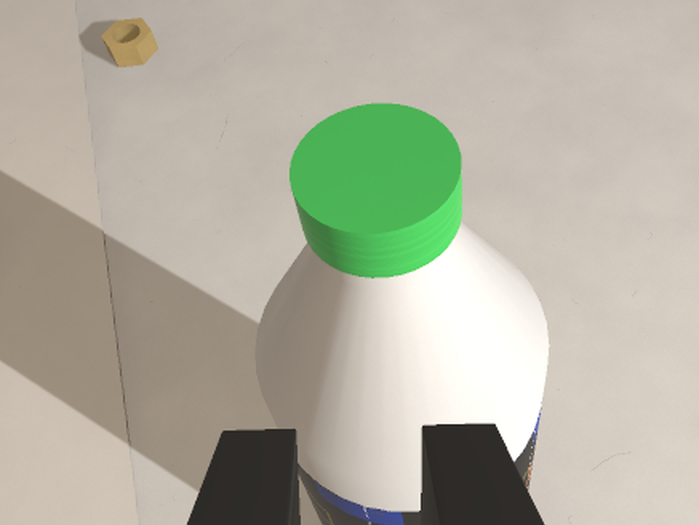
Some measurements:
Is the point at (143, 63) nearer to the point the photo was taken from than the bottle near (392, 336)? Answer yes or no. no
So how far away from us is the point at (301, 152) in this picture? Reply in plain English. Along the camera's viewing axis, the point at (301, 152) is 0.145 m out.
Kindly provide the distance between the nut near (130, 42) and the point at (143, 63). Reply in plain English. The straight-line distance between the nut near (130, 42) and the point at (143, 63) is 0.014 m.
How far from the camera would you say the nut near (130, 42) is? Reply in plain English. The camera sees the nut near (130, 42) at a depth of 0.463 m.
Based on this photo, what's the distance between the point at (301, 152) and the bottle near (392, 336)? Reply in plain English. The distance separating the point at (301, 152) and the bottle near (392, 336) is roughly 0.039 m.
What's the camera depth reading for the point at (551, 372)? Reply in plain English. The point at (551, 372) has a depth from the camera of 0.332 m.
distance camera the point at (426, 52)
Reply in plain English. Seen from the camera, the point at (426, 52) lies at a depth of 0.449 m.
